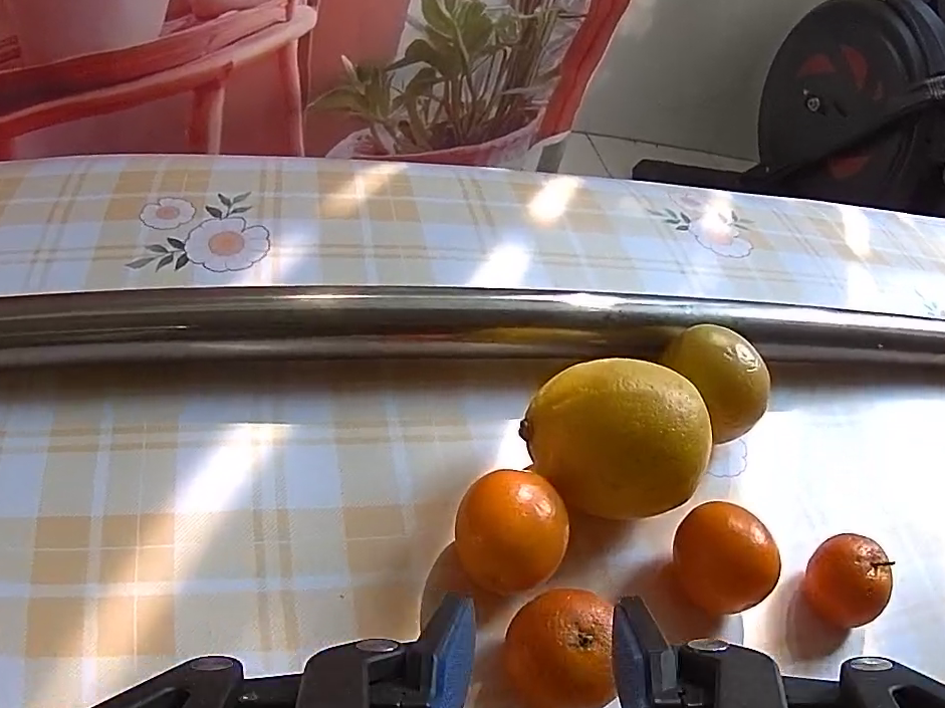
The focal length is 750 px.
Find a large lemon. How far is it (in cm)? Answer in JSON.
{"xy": [620, 436], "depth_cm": 24.0}
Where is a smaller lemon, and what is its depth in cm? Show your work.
Location: (722, 381)
Edge pixels: (691, 326), (754, 425)
Span in the image = sqrt((754 - 691)^2 + (425 - 326)^2) = 117 px
Physical span ≈ 4.6 cm
Distance from the camera = focal length * physical span / span in the image = 750 * 4.6 / 117 = 29.5 cm
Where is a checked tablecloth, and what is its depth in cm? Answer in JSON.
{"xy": [52, 479], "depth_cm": 21.6}
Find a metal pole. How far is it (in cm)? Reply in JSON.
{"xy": [253, 323], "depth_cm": 25.4}
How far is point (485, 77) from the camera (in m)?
0.809
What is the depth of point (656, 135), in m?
1.492
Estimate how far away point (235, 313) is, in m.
0.251
